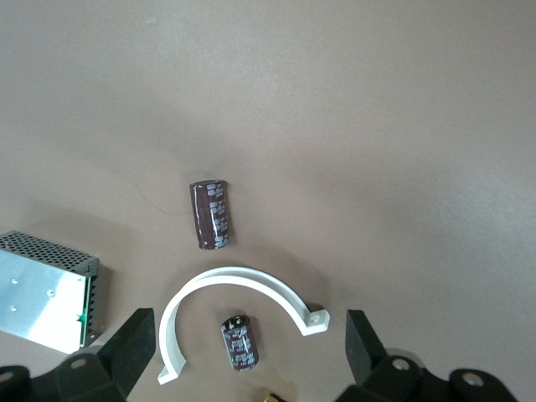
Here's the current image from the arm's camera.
The gap from the gripper tips to the bracket near (x=238, y=280) is around 14.7 centimetres.
